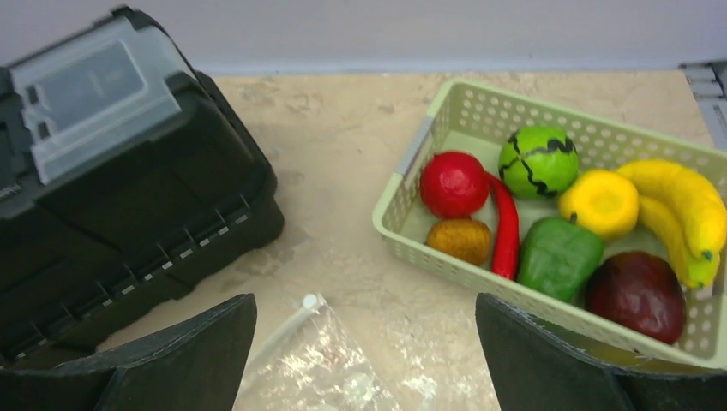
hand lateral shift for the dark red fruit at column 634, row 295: right by 23 cm
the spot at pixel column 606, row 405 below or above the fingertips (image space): below
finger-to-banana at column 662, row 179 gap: 35 cm
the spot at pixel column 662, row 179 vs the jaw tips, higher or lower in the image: higher
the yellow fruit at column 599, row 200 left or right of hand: right
